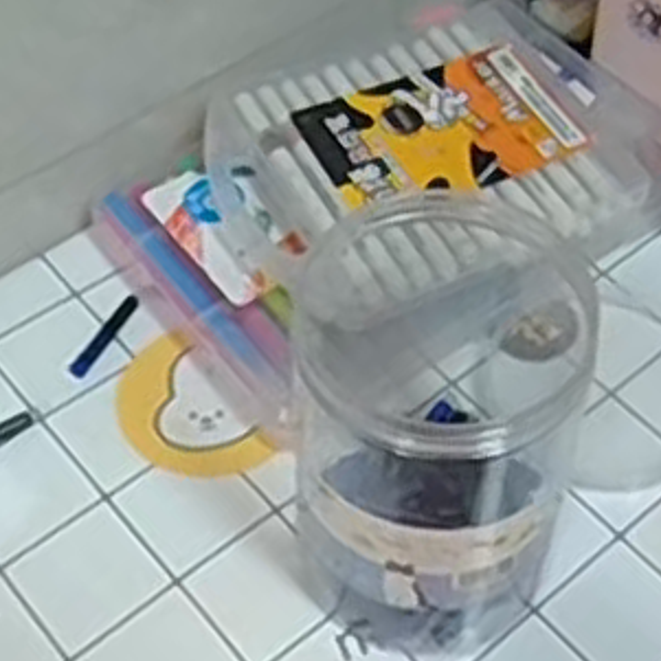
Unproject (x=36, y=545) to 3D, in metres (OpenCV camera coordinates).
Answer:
(-0.116, 0.084, 0.544)

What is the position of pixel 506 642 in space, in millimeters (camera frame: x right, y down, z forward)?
(67, 118, 520)

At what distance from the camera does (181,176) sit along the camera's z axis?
0.629 meters

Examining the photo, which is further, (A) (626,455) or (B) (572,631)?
(A) (626,455)

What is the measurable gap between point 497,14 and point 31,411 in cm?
33.0

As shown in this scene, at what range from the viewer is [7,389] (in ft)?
1.928

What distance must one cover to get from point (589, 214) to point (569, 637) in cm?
18.9

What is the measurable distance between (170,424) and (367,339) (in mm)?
92

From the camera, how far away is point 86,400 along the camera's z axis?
58.6 cm

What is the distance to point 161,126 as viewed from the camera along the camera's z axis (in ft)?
2.121

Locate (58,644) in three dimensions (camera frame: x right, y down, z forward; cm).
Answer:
(-10.1, 11.7, 51.8)

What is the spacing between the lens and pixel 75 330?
2.001 feet

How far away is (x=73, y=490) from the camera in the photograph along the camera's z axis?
0.559 metres

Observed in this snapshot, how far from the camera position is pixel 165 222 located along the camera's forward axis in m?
0.621

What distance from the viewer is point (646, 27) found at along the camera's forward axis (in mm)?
657

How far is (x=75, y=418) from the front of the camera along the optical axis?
0.580 meters

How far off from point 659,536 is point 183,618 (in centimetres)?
19.3

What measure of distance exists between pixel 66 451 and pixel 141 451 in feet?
0.102

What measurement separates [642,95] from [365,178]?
18.1 cm
